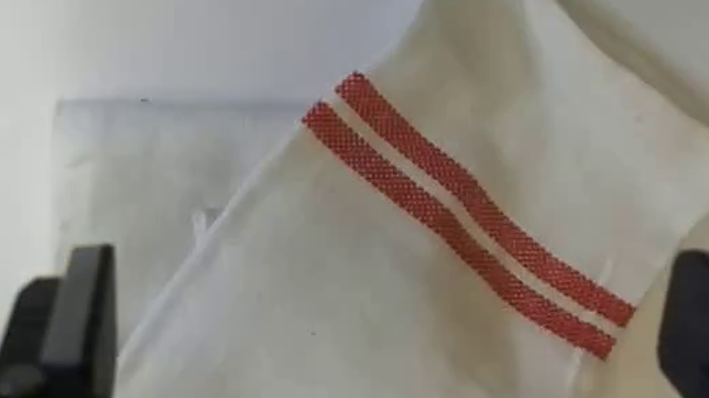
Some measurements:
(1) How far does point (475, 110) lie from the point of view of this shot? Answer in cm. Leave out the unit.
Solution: 34.1
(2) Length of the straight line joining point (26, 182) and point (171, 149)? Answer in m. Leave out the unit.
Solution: 0.054
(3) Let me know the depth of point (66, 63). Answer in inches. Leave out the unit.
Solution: 13.5
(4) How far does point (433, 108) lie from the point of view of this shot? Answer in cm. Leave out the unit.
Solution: 33.4
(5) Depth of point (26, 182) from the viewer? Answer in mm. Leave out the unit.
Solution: 349
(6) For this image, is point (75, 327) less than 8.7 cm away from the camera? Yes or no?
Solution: No
